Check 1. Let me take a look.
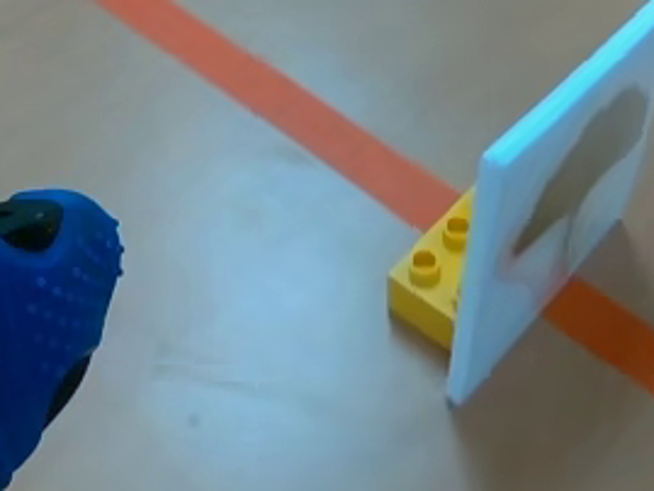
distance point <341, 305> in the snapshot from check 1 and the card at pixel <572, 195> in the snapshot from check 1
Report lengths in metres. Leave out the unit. 0.083
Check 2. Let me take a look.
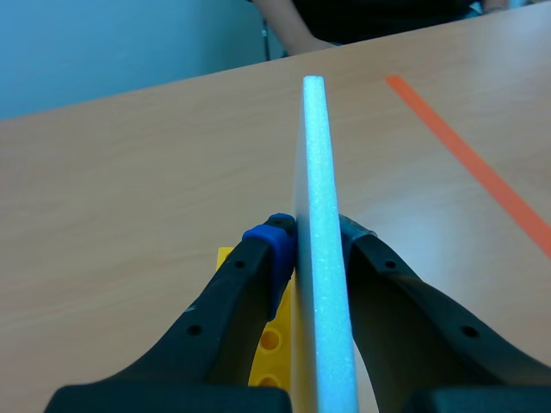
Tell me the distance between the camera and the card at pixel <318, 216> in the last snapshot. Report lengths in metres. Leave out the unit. 0.087
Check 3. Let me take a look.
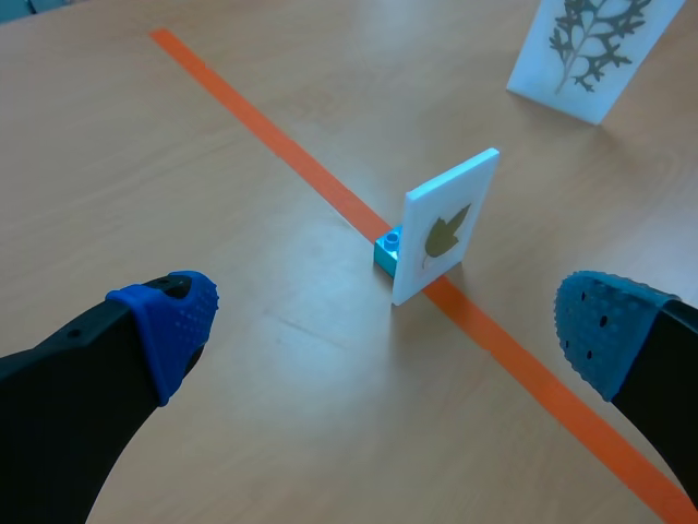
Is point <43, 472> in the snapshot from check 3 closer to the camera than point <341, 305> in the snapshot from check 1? Yes
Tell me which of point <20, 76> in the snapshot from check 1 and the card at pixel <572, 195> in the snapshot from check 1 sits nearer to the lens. card at pixel <572, 195> in the snapshot from check 1
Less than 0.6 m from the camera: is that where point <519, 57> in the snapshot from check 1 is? Yes
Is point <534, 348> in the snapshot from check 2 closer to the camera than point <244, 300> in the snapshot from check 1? Yes
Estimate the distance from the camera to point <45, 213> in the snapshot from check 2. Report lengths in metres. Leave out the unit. 0.309
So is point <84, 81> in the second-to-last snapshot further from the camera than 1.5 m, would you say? No
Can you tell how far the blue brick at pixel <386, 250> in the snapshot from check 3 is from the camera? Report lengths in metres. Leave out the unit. 0.272
